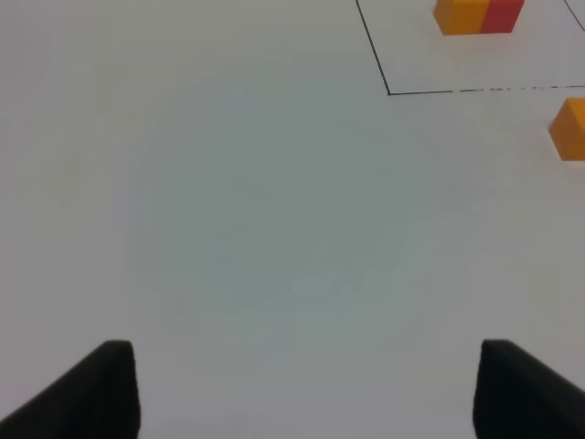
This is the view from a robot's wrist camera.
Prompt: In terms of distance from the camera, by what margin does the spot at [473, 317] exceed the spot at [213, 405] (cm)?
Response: Around 5.0 centimetres, I think.

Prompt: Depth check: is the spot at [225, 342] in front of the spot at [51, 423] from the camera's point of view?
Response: no

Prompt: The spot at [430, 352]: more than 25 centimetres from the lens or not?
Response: yes

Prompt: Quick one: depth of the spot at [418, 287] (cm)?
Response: 39.2 centimetres.

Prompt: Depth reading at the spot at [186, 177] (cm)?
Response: Estimated at 43.8 centimetres.

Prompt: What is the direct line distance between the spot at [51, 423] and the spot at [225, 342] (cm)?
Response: Estimated: 26.9 centimetres.

